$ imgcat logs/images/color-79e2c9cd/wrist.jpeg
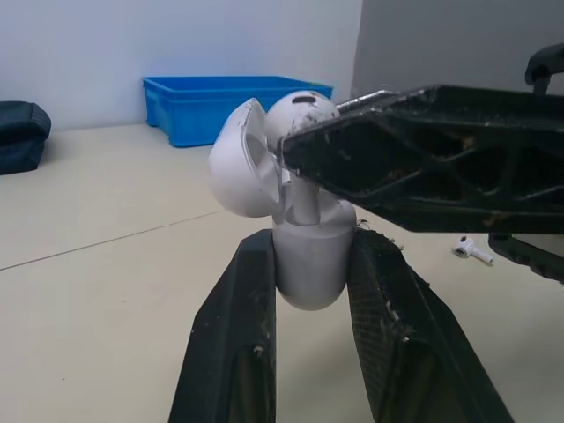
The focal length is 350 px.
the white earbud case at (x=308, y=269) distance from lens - 8.0 cm
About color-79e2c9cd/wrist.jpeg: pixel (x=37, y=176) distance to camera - 38.6 cm
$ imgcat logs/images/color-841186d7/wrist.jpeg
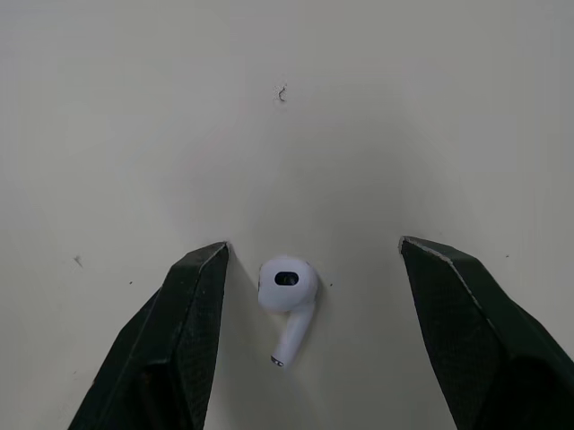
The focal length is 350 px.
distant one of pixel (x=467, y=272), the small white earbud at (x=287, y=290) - the small white earbud at (x=287, y=290)
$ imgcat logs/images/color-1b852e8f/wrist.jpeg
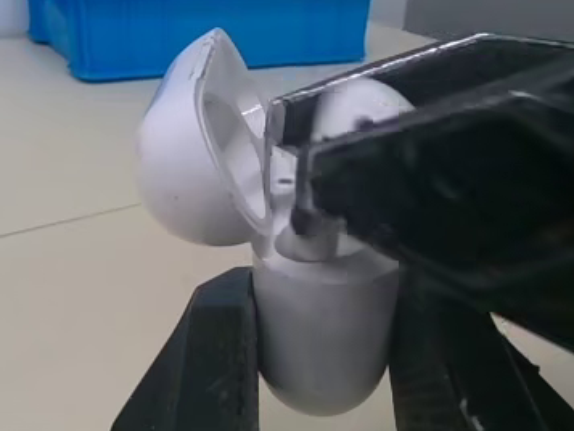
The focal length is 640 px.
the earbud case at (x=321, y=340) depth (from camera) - 7.5 cm
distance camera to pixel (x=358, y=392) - 8.2 cm
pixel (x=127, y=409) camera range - 6.5 cm
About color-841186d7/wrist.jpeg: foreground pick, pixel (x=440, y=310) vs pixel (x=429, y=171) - pixel (x=440, y=310)
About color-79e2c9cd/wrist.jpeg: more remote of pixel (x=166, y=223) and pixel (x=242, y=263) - pixel (x=166, y=223)
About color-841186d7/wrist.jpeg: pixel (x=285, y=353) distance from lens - 10.4 cm
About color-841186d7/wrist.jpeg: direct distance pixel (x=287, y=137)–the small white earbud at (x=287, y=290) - 4.8 cm
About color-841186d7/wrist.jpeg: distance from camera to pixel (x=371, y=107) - 11.3 cm
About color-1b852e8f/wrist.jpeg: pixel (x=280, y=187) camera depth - 7.2 cm
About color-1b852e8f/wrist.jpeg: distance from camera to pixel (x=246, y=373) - 6.6 cm
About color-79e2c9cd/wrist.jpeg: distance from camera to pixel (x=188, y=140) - 50.2 cm
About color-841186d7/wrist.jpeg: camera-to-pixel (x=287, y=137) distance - 11.1 cm
